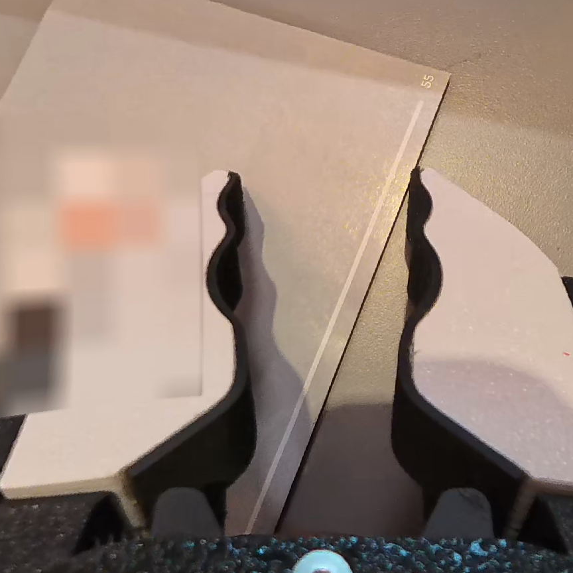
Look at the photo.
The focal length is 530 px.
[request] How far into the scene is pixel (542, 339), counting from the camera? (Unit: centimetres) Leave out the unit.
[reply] 7.8
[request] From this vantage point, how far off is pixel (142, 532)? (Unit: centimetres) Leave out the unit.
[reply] 7.2
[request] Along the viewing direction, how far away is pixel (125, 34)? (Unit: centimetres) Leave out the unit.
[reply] 16.1
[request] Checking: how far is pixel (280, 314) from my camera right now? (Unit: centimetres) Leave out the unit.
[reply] 14.4
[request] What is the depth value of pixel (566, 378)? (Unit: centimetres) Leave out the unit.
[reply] 7.3
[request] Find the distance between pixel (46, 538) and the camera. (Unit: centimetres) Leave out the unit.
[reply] 6.2
